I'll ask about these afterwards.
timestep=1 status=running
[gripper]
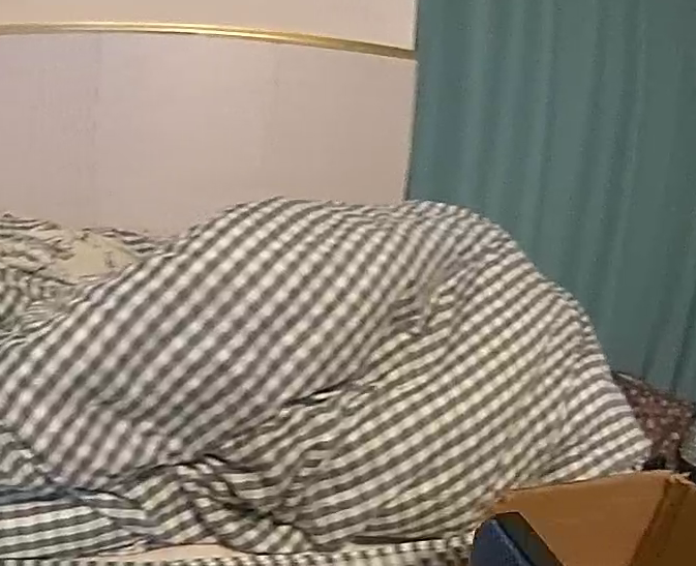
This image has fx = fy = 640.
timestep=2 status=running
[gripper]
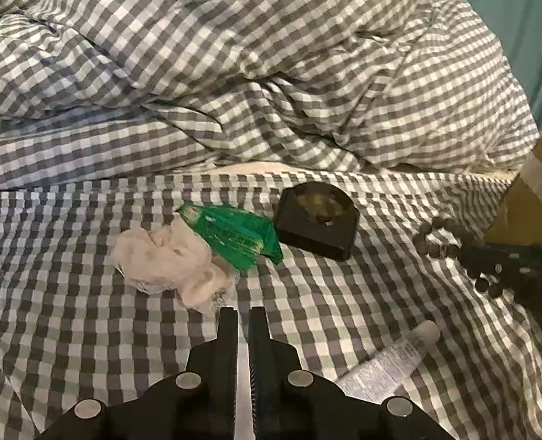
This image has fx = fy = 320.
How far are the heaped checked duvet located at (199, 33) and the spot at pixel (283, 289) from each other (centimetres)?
Approx. 23.3 cm
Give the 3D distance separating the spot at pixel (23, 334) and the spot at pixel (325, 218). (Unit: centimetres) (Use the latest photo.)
Approx. 24.7 cm
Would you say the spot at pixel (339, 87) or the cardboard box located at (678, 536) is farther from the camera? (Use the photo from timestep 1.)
The spot at pixel (339, 87)
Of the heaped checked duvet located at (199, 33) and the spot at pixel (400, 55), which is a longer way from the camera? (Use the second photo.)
The spot at pixel (400, 55)
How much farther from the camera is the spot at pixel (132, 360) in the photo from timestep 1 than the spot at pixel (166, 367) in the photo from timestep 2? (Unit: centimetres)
36.1 cm
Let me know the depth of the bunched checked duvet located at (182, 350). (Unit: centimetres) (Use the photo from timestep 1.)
Approx. 55.5 cm
